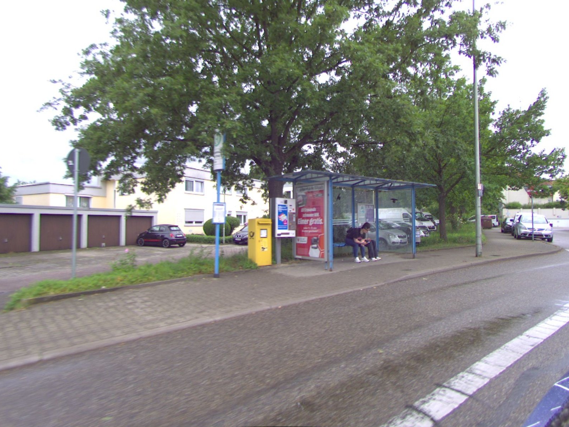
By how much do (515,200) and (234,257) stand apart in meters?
79.3

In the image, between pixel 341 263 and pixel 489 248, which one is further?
pixel 489 248

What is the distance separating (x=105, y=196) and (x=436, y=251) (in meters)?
30.8

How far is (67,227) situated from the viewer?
21.0 m

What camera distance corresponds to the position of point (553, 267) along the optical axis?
967 cm

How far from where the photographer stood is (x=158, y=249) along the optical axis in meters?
21.6

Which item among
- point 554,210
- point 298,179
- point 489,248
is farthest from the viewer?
point 554,210

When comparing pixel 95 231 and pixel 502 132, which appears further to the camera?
pixel 95 231

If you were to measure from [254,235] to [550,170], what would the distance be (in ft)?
49.9

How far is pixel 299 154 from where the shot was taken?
51.2 feet

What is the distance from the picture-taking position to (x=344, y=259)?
10.7 meters

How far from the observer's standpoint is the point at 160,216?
29.3m

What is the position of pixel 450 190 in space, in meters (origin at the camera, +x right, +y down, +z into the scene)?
(9.27, -1.21, 19.74)

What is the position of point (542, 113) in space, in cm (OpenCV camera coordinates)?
(1110, -414, 1526)

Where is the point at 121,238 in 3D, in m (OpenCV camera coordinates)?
(-11.15, 1.63, 24.04)

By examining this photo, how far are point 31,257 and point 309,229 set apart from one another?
577 inches

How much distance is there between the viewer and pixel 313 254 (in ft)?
30.9

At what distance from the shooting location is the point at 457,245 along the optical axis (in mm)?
15135

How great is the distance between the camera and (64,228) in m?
20.9

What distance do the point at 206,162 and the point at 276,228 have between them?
28.6ft

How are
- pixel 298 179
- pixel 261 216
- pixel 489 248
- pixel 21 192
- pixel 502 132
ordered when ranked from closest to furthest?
1. pixel 261 216
2. pixel 298 179
3. pixel 489 248
4. pixel 502 132
5. pixel 21 192

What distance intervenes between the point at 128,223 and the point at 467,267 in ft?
72.3
